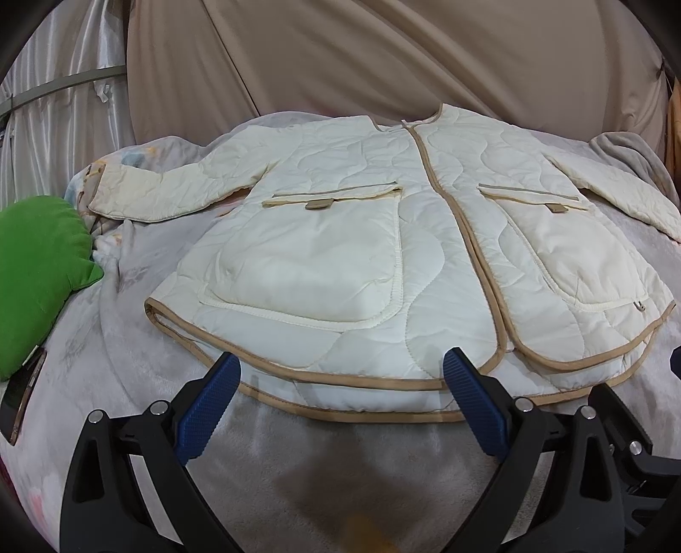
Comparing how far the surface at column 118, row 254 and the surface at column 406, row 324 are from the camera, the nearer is the surface at column 406, row 324.
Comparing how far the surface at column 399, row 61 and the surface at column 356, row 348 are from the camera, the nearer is the surface at column 356, row 348.
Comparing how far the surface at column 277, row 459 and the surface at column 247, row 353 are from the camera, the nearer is the surface at column 277, row 459.
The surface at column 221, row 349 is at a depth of 15.5 cm.
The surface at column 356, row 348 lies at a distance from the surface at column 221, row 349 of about 8.8 cm.
